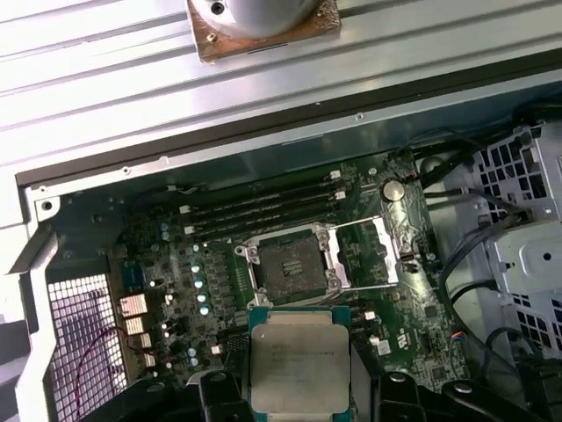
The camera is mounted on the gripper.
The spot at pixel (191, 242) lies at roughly 34 cm from the camera.
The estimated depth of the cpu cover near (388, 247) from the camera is 29 cm.
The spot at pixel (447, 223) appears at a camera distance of 36 cm.
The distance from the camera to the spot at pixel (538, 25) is 37 cm.
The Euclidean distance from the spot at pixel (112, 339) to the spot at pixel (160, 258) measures 8 cm.
